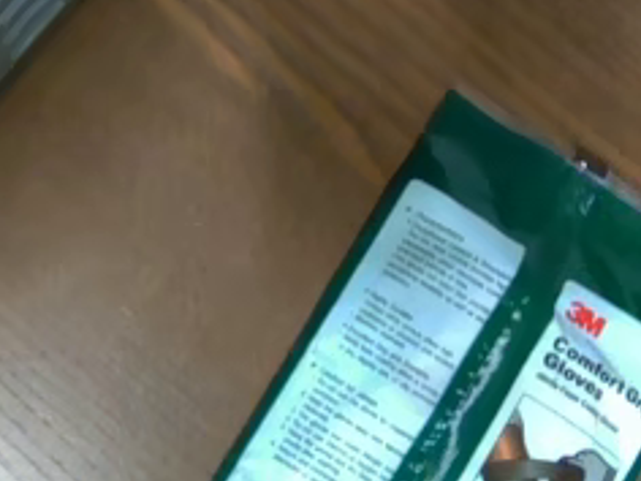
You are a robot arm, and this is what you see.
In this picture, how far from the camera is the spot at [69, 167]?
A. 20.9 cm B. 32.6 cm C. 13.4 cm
B
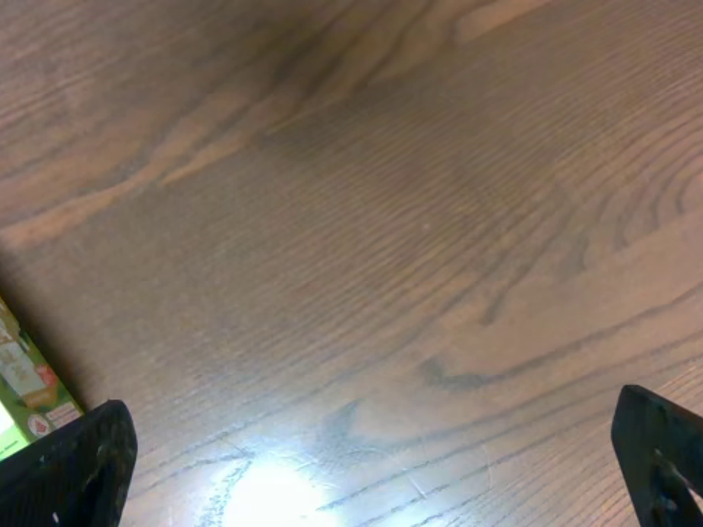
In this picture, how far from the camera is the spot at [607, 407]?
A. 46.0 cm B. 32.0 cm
B
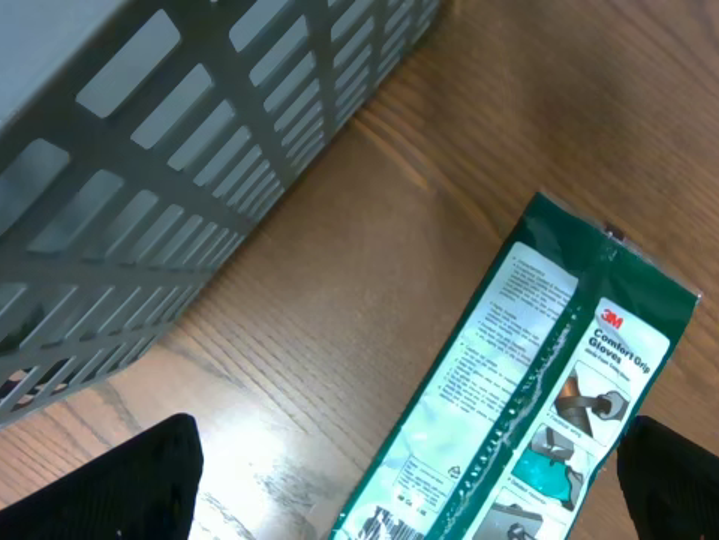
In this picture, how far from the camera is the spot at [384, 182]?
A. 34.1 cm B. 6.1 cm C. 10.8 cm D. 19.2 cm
A
